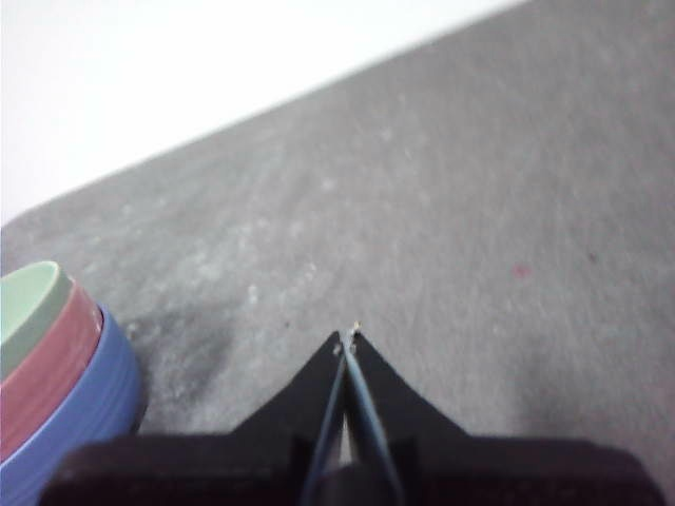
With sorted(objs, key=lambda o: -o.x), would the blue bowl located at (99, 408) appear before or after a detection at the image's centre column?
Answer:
after
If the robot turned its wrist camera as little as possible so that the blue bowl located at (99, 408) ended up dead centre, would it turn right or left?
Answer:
left
